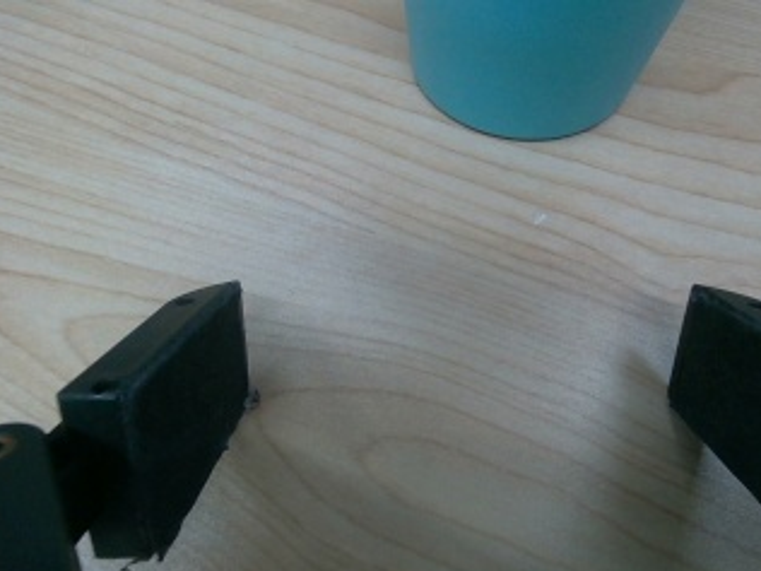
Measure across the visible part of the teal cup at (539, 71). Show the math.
Real span ≈ 5.3 cm
Opposite edges: (413, 71), (641, 71)
Apparent span = 641 − 413 = 228 px
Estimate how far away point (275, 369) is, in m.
0.10
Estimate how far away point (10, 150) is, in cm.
12.9
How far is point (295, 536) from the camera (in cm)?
8.9
